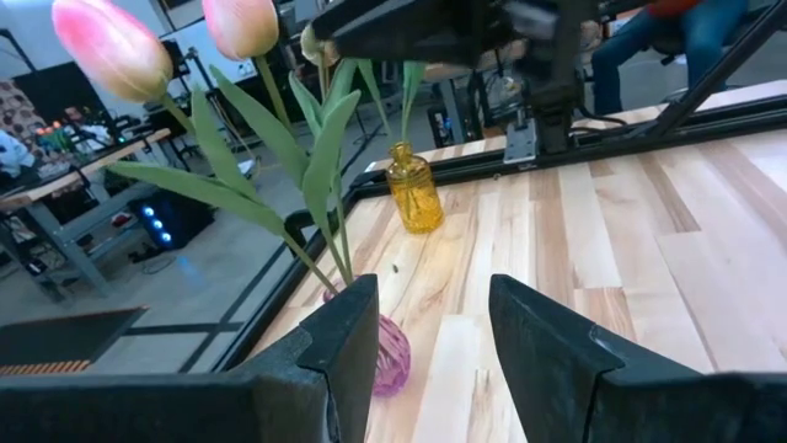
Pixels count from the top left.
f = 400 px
how much distance between gripper fingers and the tulip at pixel x=241, y=20
I need it in m. Leave out the unit.

0.148

Can you confirm the jaws are lined up with the green leaf at pixel x=268, y=128 to within 0.05 meters? Answer yes or no.

No

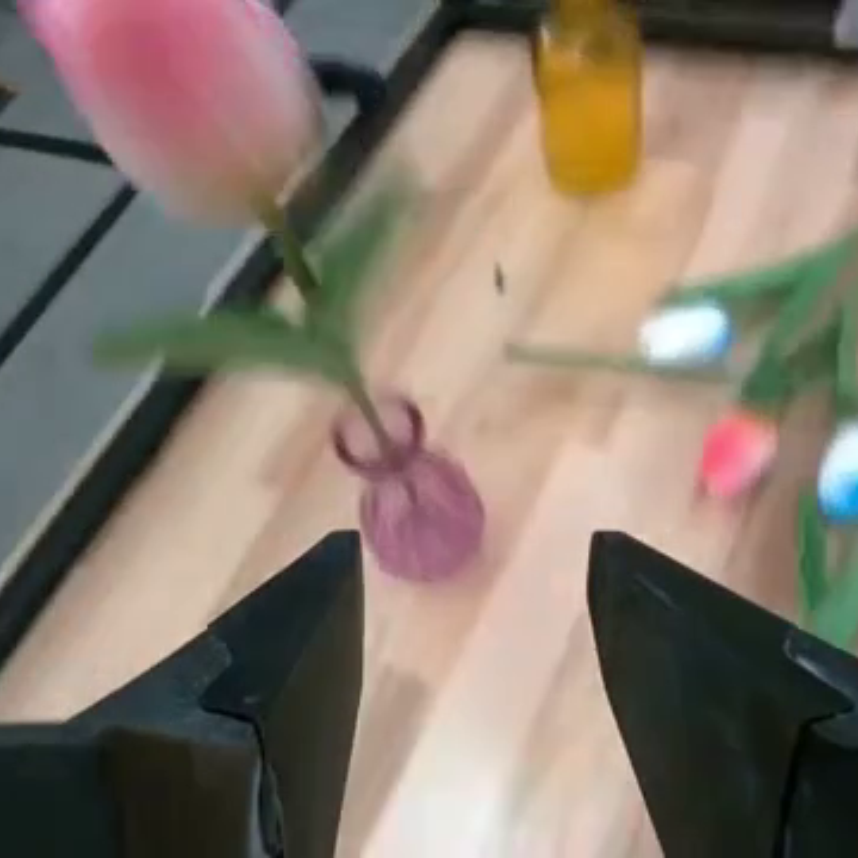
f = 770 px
how much distance between gripper fingers and the purple vase
I need it in m. Leave out the unit.

0.231

